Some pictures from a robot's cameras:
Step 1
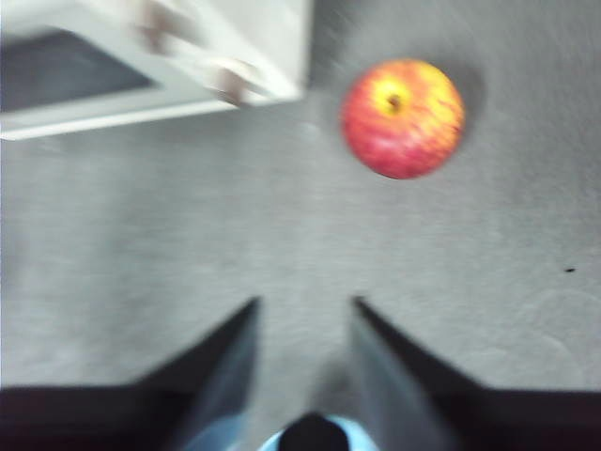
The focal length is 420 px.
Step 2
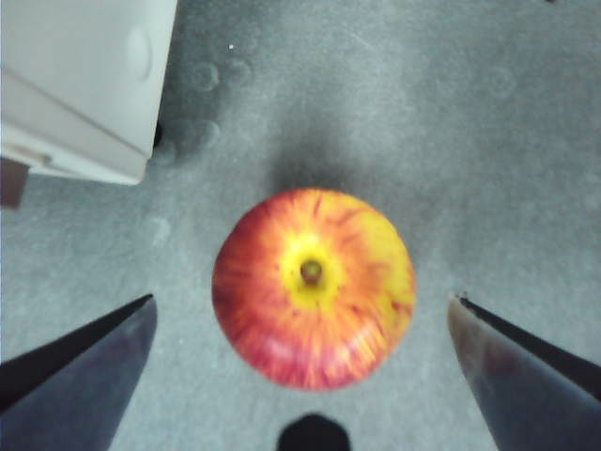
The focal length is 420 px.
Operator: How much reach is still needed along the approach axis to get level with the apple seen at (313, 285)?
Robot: 0.5 in.
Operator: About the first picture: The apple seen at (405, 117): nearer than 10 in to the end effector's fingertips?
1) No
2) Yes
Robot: 2
